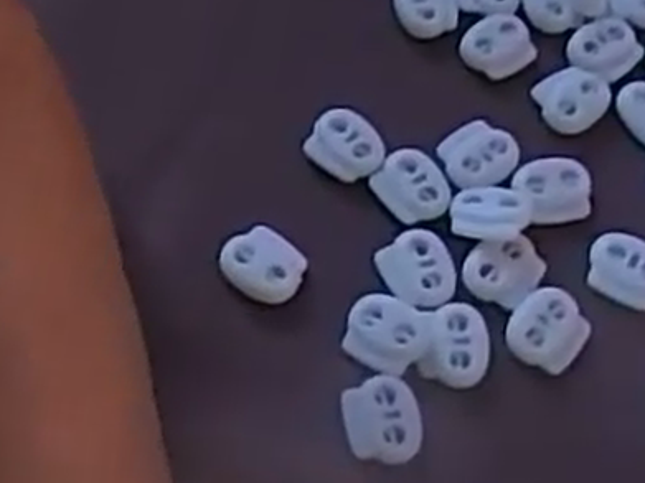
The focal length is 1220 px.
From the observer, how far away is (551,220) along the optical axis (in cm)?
34.2

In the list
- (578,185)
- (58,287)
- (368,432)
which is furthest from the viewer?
(578,185)

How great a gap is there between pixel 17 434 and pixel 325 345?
0.326ft

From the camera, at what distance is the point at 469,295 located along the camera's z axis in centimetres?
33.3

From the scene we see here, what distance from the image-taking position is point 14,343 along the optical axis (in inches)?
10.10

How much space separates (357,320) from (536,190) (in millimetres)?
66

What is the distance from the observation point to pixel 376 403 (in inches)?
12.29

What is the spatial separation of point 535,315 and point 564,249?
2.4 cm

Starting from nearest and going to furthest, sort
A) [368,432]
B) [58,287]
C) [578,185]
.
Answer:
1. [58,287]
2. [368,432]
3. [578,185]

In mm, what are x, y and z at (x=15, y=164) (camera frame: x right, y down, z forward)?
(-70, -18, 276)

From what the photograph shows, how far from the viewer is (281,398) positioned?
0.311 meters

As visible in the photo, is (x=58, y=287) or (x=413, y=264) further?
(x=413, y=264)

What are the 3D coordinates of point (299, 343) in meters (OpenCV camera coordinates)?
(-0.006, 0.027, 0.320)

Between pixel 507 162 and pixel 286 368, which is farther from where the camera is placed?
pixel 507 162

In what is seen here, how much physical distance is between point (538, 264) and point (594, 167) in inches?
1.44

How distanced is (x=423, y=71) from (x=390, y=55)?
1.5 cm

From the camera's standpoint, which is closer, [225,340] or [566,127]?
[225,340]

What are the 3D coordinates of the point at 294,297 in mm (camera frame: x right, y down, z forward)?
(-8, 15, 327)

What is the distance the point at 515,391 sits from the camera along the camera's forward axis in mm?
322

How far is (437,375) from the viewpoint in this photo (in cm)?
31.8

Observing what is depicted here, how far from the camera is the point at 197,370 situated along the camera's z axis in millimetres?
308

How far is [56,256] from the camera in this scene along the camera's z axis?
0.894 feet

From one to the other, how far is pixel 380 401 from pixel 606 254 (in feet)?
0.255
